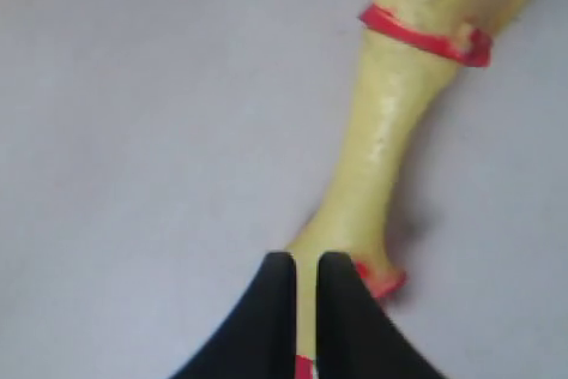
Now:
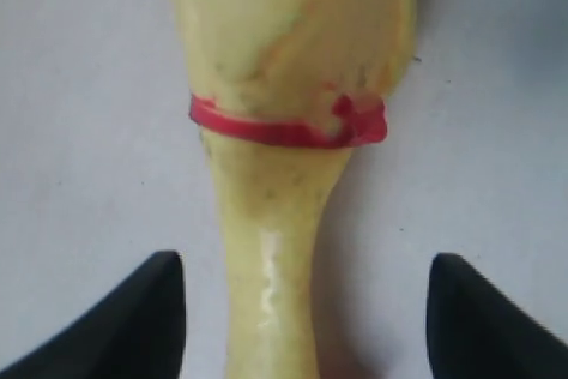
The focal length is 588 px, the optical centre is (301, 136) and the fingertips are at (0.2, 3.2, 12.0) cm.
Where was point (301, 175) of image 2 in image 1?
[428, 75]
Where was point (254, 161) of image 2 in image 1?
[402, 57]
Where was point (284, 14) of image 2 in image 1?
out of view
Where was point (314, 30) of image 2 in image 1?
out of view
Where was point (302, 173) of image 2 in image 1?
[430, 74]
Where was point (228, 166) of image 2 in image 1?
[380, 57]
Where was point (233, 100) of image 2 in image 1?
[408, 14]
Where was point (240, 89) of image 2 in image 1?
[416, 8]
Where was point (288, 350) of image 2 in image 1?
[378, 188]
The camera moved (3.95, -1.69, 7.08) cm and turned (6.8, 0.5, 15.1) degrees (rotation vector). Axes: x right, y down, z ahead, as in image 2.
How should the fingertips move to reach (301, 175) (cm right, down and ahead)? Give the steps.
Match in image 1: (428, 75)
Lens distortion: small
Without the rotation = (428, 75) rotated by (-6.8, -0.5, -15.1) degrees = (411, 114)
Parallax in x = 411 - 301 = 110 px
Pixels from centre = 411 - 301 = 110 px
Depth = (focal length * move right - pixels from centre * move ahead) / parallax = (588 * 3.95 - 110 * 7.08) / 110 = (2322.6 - 778.8) / 110 = 1543.8 / 110 = 14.0 cm
Right of the camera = (x - centre x) * depth / focal length = (301 - 301) * 14.0 / 588 = 0.0 cm
Down from the camera = (y - centre y) * depth / focal length = (175 - 136) * 14.0 / 588 = 0.9 cm
Offset = (right, down, depth) - fingertips = (0.0, 0.9, 14.0) - (0.2, 3.2, 12.0) = (-0.2, -2.3, 2.0) cm
Is that point where the fingertips would close? no
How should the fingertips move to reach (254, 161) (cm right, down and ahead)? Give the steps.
Match in image 1: (402, 57)
Lens distortion: small
Without the rotation = (402, 57) rotated by (-6.8, -0.5, -15.1) degrees = (381, 104)
Parallax in x = 381 - 254 = 127 px
Pixels from centre = 381 - 301 = 80 px
Depth = (focal length * move right - pixels from centre * move ahead) / parallax = (588 * 3.95 - 80 * 7.08) / 127 = (2322.6 - 566.4) / 127 = 1756.2 / 127 = 13.8 cm
Right of the camera = (x - centre x) * depth / focal length = (254 - 301) * 13.8 / 588 = -1.1 cm
Down from the camera = (y - centre y) * depth / focal length = (161 - 136) * 13.8 / 588 = 0.6 cm
Offset = (right, down, depth) - fingertips = (-1.1, 0.6, 13.8) - (0.2, 3.2, 12.0) = (-1.3, -2.6, 1.8) cm
Is that point where the fingertips would close? no
